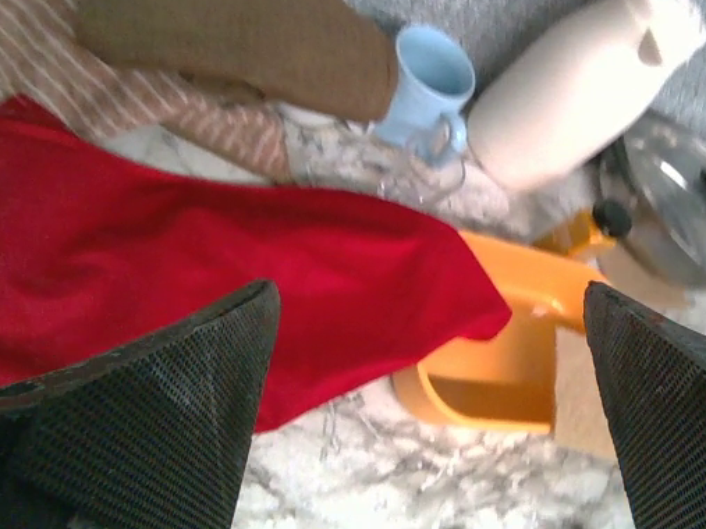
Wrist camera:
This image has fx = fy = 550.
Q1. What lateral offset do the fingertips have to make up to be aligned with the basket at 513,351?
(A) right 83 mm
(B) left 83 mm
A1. A

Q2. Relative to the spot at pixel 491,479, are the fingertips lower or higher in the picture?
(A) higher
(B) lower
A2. A

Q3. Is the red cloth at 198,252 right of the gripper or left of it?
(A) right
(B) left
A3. B

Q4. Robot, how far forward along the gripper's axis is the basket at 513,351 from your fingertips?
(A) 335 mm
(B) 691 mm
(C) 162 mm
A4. C

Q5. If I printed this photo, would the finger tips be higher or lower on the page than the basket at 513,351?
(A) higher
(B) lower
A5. A

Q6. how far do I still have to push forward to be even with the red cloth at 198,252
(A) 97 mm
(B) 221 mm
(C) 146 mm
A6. C

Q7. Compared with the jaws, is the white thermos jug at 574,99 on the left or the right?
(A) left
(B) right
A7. B

